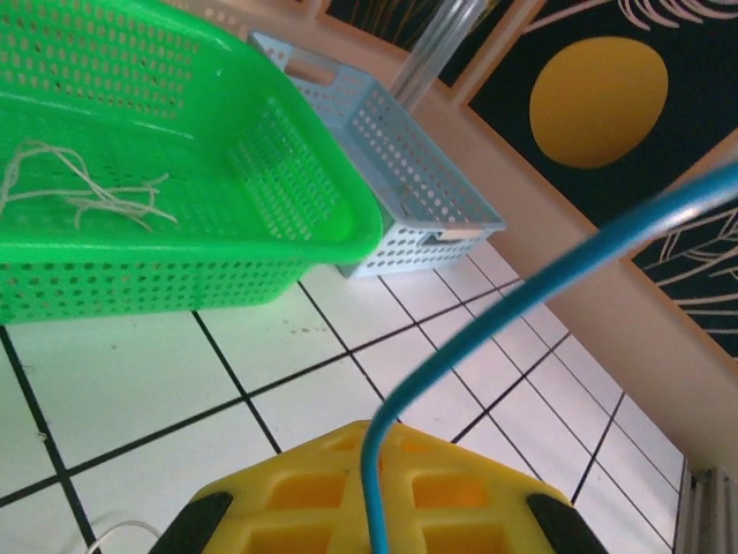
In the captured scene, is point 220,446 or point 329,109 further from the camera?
point 329,109

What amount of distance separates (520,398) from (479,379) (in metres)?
0.053

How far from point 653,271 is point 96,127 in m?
0.669

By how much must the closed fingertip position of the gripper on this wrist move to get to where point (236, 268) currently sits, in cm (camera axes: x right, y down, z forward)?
(-7.3, -4.0, 15.8)

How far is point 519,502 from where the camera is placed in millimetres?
62

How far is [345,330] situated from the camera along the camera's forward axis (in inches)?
14.57

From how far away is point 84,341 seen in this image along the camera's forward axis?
24.5 centimetres

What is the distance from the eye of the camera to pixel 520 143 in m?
0.706

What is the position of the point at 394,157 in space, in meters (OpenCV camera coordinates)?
(0.037, -0.161, 0.601)

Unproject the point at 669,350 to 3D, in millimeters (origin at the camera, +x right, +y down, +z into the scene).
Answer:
(414, 97, 618)

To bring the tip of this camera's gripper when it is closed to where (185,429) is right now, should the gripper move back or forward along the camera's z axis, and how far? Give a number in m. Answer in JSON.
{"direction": "forward", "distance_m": 0.150}

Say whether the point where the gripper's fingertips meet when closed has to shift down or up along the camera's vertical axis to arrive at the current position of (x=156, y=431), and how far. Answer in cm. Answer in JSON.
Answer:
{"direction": "down", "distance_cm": 4.4}

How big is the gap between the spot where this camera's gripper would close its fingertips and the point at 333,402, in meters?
0.227

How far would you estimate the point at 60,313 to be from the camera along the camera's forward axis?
226mm

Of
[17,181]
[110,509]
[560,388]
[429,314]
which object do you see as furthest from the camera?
[560,388]

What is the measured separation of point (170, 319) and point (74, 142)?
162 millimetres

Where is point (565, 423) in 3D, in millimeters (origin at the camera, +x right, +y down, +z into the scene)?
(204, 147, 464)

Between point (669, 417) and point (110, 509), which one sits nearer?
point (110, 509)

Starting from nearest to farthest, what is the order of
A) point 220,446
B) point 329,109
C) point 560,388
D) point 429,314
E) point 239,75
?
point 220,446 → point 239,75 → point 429,314 → point 560,388 → point 329,109

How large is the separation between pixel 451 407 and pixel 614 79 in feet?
1.718

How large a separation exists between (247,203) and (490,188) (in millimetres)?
475

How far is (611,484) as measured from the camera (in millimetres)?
436

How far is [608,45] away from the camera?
2.022 ft

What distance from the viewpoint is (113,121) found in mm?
369

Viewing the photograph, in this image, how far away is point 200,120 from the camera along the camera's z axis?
40.7 centimetres

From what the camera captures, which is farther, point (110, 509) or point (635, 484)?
point (635, 484)

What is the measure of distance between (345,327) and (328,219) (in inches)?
3.61
